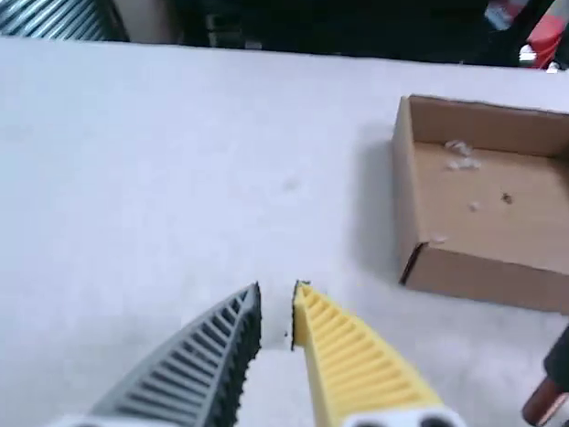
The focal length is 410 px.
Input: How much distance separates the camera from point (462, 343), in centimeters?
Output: About 23.4cm from the camera.
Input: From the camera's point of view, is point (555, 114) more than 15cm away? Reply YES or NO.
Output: YES
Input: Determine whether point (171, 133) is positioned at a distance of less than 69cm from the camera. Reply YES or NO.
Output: YES
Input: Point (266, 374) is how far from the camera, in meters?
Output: Estimated at 0.218m.
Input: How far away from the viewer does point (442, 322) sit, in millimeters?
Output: Estimated at 242mm.
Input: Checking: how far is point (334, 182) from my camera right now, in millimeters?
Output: Point (334, 182) sits about 326mm away.
